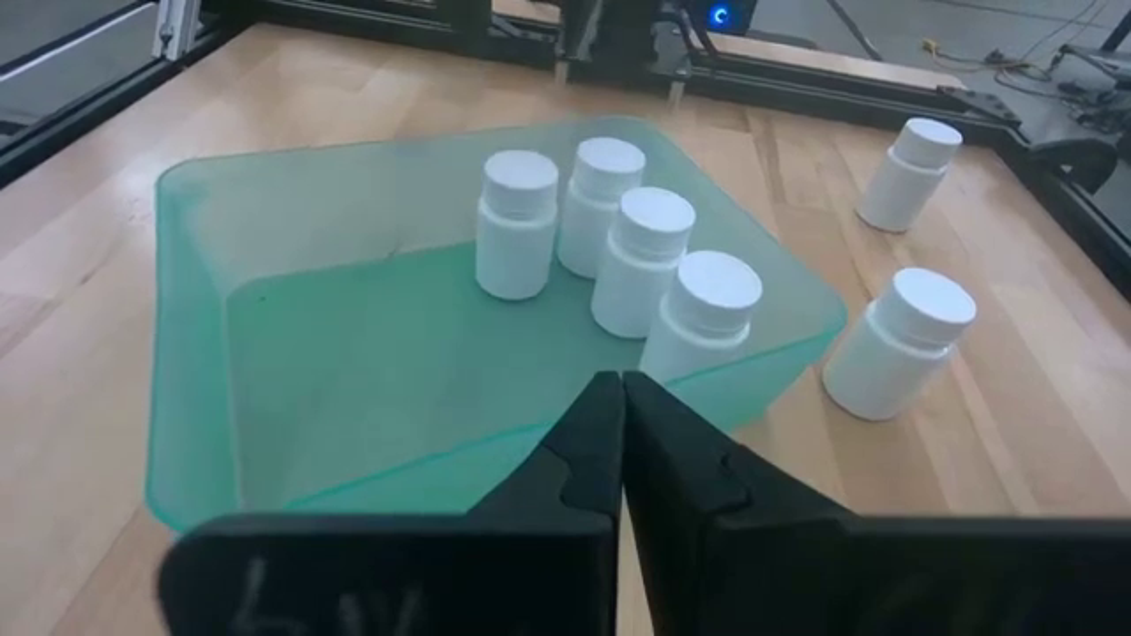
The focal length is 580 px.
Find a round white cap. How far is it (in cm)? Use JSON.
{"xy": [520, 170], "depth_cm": 27.7}
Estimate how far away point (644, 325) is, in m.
0.298
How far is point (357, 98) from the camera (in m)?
0.463
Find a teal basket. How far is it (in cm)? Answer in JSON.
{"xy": [363, 387], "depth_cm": 26.2}
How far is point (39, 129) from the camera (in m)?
0.367
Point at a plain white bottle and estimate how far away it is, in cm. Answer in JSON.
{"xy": [896, 345], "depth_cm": 25.7}
